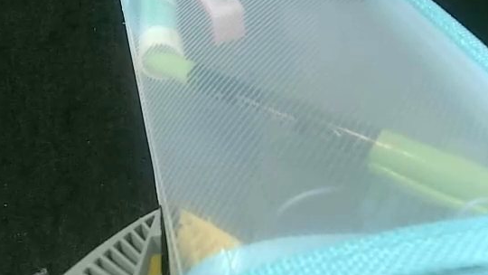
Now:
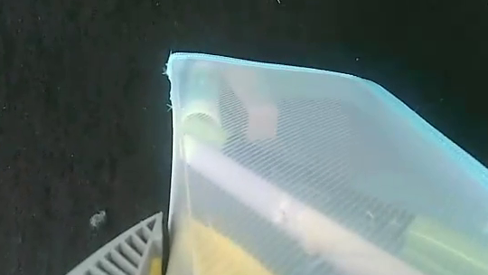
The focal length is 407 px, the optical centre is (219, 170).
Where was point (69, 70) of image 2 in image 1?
[1, 110]
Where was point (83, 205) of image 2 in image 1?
[20, 264]
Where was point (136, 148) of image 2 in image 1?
[81, 189]
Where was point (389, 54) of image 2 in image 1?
hidden
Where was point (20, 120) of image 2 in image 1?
out of view
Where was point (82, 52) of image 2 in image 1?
[16, 91]
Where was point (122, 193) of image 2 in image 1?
[67, 243]
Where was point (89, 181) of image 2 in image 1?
[26, 234]
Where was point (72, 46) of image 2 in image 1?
[5, 85]
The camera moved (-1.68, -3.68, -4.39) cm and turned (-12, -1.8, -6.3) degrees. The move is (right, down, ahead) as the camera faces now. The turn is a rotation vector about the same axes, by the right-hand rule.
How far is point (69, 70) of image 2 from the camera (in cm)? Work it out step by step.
Match in image 1: (1, 110)
Lens distortion: small
With the camera's turn undone = (1, 110) rotated by (12, 1.8, 6.3) degrees = (17, -4)
Shift in y = -4 - 70 = -74 px
Pixels from centre = -4 - 170 = -174 px
Depth = (focal length · move down - pixels from centre · move ahead) / shift = (407 · (-3.68) - (-174) · (-4.39)) / (-74) = (-1497.76 - 763.86) / (-74) = -2261.62 / (-74) = 30.6 cm
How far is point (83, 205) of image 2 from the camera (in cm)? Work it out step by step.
Match in image 1: (20, 264)
Lens distortion: small
With the camera's turn undone = (20, 264) rotated by (12, 1.8, 6.3) degrees = (35, 156)
Shift in y = 156 - 205 = -49 px
Pixels from centre = 156 - 170 = -14 px
Depth = (focal length · move down - pixels from centre · move ahead) / shift = (407 · (-3.68) - (-14) · (-4.39)) / (-49) = (-1497.76 - 61.46) / (-49) = -1559.22 / (-49) = 31.8 cm
